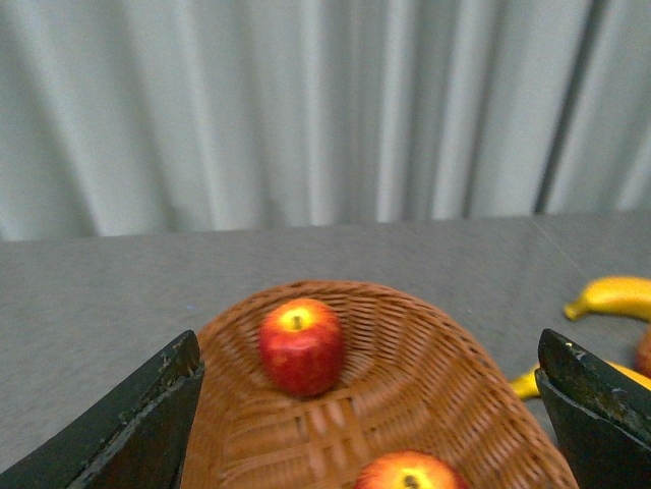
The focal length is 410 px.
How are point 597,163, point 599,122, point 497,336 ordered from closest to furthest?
point 497,336 < point 599,122 < point 597,163

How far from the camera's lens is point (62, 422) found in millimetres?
330

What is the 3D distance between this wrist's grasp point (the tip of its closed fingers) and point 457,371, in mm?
234

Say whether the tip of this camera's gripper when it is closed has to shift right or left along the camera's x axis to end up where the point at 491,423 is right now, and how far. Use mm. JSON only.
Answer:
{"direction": "right", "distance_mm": 103}

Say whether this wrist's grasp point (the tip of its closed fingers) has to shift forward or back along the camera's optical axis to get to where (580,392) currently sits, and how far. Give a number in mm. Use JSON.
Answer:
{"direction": "back", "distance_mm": 18}

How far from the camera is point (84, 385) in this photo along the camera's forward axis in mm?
360

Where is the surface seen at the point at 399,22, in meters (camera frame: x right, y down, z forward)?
(0.087, -0.268, 0.475)

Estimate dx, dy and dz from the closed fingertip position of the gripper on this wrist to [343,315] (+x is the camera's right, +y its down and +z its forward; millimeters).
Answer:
(8, 37, 267)

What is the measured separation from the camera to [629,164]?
61.0cm

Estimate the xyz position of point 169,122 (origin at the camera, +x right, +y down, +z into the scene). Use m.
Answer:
(-0.213, -0.174, 0.551)

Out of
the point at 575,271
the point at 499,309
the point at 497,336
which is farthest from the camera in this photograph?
the point at 575,271

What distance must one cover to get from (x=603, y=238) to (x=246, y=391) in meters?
0.528

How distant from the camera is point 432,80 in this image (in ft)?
1.765

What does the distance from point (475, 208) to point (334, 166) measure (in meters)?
0.243

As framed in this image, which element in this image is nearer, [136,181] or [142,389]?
[142,389]

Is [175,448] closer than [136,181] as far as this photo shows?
Yes

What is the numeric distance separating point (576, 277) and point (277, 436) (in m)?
0.404

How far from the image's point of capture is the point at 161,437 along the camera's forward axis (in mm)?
78

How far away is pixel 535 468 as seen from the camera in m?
0.234

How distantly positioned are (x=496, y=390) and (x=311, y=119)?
0.383m

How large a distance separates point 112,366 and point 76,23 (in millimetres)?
375

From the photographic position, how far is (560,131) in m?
0.567

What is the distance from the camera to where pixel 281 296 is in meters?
0.361

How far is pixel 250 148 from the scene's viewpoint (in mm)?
551

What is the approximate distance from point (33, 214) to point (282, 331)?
485 millimetres

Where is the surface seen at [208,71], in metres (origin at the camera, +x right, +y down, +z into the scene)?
(-0.138, -0.210, 0.475)

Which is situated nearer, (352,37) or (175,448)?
(175,448)
